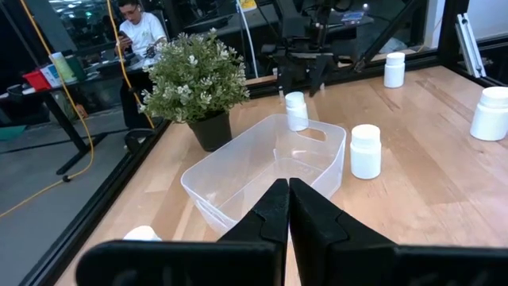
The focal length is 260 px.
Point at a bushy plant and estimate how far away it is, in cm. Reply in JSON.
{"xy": [198, 71], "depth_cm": 41.4}
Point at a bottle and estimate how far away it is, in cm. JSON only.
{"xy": [366, 133], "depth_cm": 34.0}
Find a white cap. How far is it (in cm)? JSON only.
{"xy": [141, 233], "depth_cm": 27.1}
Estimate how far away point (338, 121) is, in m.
0.513
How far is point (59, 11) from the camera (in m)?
2.994
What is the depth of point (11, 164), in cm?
276.7
